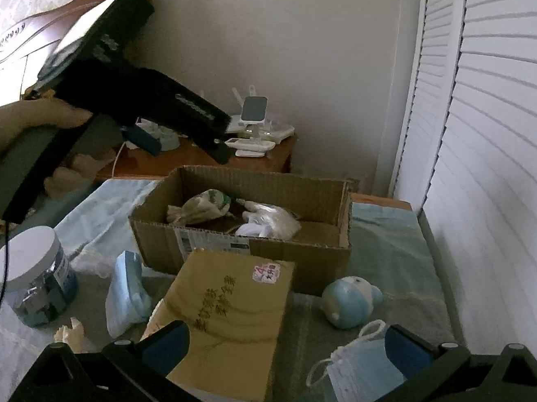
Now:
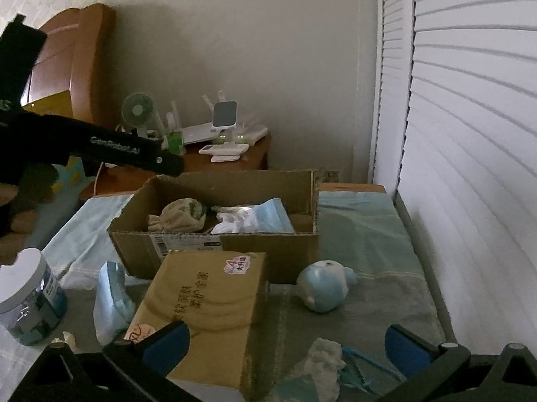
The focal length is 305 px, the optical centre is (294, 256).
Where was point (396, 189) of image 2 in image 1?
[421, 208]
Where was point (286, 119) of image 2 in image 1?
[314, 122]
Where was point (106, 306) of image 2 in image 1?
[120, 298]
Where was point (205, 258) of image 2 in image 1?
[233, 262]
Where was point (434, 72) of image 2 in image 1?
[477, 96]
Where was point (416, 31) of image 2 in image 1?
[461, 52]
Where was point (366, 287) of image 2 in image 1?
[389, 307]
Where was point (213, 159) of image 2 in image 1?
[238, 153]
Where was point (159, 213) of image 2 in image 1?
[181, 204]
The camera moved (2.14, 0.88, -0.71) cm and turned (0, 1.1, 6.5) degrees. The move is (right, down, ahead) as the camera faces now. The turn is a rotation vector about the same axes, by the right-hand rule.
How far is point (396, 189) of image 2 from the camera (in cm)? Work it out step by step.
Same point in image 1: (421, 208)
Lens distortion: too large to triangulate
Depth by eye ~ 50.2 cm
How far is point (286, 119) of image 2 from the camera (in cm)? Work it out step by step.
Same point in image 1: (314, 122)
Lens distortion: too large to triangulate
Depth by eye ~ 91.0 cm
